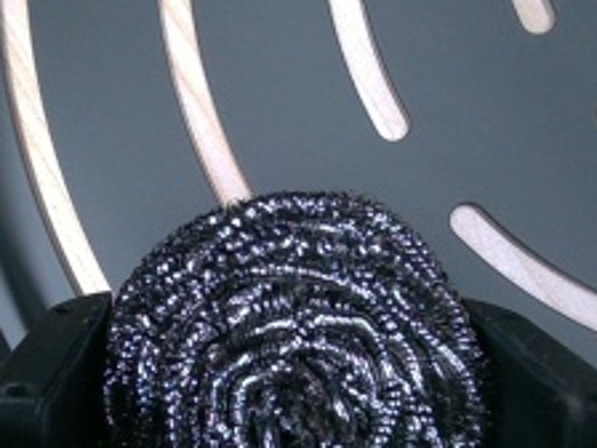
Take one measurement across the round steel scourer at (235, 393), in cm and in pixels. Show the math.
True size ~ 4.8 cm
Edge pixels: (105, 393), (478, 393)
Size in pixels = 478 - 105 = 373 px
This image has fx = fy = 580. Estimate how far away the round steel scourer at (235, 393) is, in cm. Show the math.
Distance = focal length * true size / size in pixels = 580 * 4.8 / 373 = 7.5 cm
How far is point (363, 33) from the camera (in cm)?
13.6
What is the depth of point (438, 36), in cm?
13.4
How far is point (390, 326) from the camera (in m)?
0.070
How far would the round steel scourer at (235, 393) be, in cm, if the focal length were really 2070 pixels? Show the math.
Distance = focal length * true size / size in pixels = 2070 * 4.8 / 373 = 26.6 cm
